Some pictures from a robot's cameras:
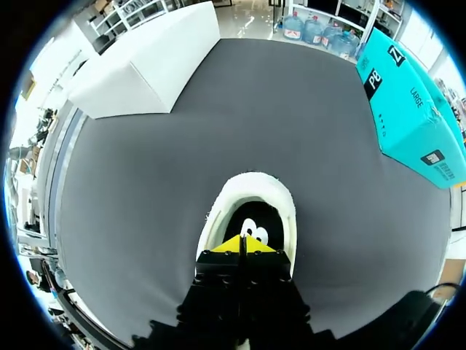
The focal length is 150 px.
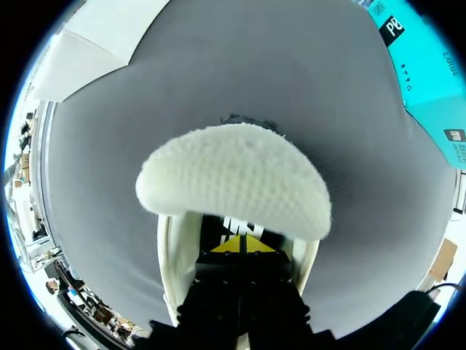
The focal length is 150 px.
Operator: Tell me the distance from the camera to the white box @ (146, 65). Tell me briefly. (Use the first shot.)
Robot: It's about 0.137 m away.
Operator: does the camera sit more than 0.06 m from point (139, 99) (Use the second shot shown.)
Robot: Yep.
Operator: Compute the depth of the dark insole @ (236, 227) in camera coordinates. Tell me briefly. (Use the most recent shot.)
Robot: About 0.101 m from the camera.
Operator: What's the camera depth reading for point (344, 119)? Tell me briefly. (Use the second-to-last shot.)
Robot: 0.214 m.
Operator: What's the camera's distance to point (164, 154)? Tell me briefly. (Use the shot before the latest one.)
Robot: Point (164, 154) sits about 0.223 m away.
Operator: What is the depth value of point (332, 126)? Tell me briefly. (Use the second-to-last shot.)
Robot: Estimated at 0.212 m.
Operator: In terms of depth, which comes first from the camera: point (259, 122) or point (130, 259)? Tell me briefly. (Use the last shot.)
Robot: Point (259, 122) is nearer.
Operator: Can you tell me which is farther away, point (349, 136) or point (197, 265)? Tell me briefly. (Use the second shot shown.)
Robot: Probably point (349, 136).
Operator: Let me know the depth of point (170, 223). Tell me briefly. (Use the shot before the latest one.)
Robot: Depth: 0.197 m.
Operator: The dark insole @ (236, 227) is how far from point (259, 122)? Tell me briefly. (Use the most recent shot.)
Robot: Roughly 0.089 m.
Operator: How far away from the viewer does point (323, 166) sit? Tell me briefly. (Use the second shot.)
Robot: Roughly 0.129 m.
